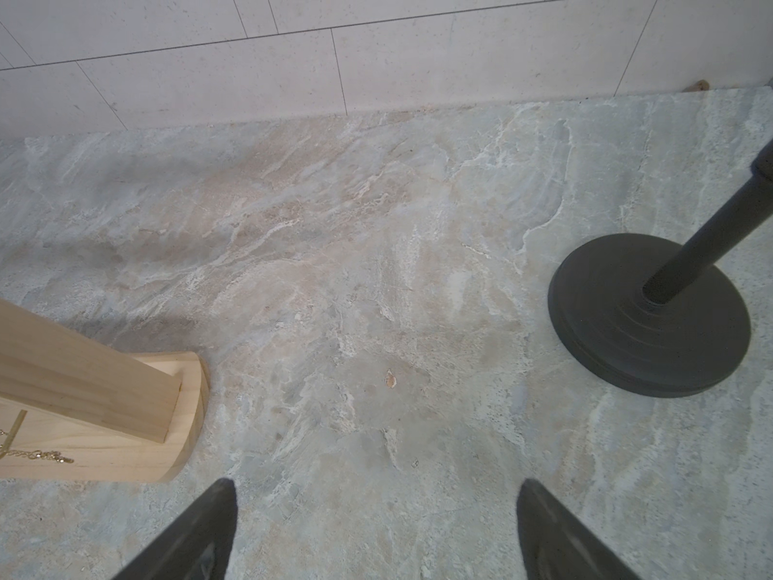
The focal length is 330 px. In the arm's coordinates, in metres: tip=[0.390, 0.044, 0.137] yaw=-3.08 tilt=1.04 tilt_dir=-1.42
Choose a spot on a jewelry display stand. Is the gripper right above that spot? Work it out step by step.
Jewelry display stand: at (41, 405)
Going straight down, the gripper lands at: (404, 512)
Offset right in the picture ≈ -0.165 m
Offset up in the picture ≈ 0.036 m
Picture right, in the arm's axes = (cos(yaw), sin(yaw)) = (cos(-3.08), sin(-3.08)) = (-0.998, -0.062)
Picture up, in the arm's axes = (-sin(yaw), cos(yaw)) = (0.062, -0.998)
Move = offset right · picture right + offset up · picture up = -0.165 · (-0.998, -0.062) + 0.036 · (0.062, -0.998) = (0.167, -0.026) m
Target = tip + move = (0.390, 0.044) + (0.167, -0.026) = (0.557, 0.018) m
Length of the move = √(0.167² + (-0.026)²) = 0.169 m
Lined up (within 0.02 m)? 0.169 ≥ 0.02, so no
